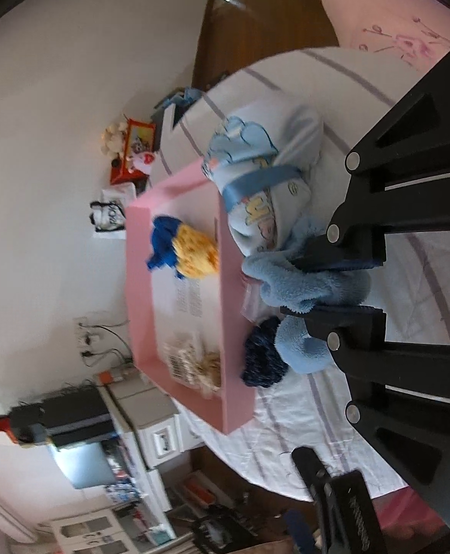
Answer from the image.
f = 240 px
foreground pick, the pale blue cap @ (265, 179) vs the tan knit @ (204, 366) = The pale blue cap.
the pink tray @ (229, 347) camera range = 22.0 cm.
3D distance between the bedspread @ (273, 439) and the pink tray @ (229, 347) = 13.9 cm.
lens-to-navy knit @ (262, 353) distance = 21.0 cm.
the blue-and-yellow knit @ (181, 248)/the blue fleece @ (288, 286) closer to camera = The blue fleece.
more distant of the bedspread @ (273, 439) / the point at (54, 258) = The point at (54, 258).
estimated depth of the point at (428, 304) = 12.0 cm.
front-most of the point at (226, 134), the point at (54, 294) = The point at (226, 134).
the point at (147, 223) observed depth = 40.7 cm.
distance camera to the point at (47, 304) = 103.2 cm.
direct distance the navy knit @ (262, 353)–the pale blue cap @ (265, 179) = 15.2 cm.
